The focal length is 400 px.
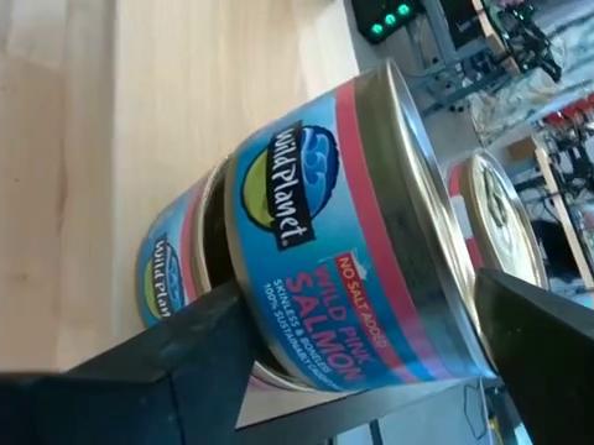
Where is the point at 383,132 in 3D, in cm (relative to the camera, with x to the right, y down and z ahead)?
(1.8, -1.9, 8.3)

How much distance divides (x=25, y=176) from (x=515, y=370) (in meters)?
0.289

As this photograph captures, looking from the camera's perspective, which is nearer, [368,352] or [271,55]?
[368,352]

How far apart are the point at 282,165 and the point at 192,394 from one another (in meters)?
0.051

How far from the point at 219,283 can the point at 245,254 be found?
1.4 cm

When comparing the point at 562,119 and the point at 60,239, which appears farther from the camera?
the point at 562,119

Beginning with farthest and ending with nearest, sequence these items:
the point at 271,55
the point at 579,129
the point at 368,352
the point at 579,129 > the point at 271,55 > the point at 368,352

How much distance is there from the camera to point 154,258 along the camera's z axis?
13.2cm

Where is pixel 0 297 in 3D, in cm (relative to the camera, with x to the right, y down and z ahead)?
(-16.4, 4.2, 23.5)

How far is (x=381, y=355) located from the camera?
0.293 feet

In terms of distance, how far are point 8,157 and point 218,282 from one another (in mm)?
230

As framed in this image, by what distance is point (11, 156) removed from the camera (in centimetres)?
26.2

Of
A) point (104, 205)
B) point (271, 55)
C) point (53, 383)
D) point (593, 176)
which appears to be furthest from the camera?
point (593, 176)

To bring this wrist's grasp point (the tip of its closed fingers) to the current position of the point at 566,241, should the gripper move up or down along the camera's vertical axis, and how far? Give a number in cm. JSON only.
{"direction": "down", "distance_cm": 11.2}

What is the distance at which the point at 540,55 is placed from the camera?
9.766 ft

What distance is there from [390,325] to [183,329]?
0.042m

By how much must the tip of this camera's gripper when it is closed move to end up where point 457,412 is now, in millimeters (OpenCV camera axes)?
(845, 1006, 1990)

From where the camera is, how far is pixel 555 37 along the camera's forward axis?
10.753ft

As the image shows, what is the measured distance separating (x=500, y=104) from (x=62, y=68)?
4.008 metres

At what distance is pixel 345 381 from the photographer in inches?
3.88

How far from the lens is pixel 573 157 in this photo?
9.726 feet

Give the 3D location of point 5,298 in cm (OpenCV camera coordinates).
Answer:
(-16.2, 4.3, 23.6)

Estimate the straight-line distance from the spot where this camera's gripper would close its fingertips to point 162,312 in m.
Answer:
0.062

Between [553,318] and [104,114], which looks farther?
[104,114]

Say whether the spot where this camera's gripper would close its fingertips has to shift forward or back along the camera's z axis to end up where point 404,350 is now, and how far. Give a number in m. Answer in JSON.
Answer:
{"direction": "back", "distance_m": 0.021}

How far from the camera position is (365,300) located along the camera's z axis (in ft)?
0.275

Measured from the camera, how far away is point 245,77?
223 millimetres
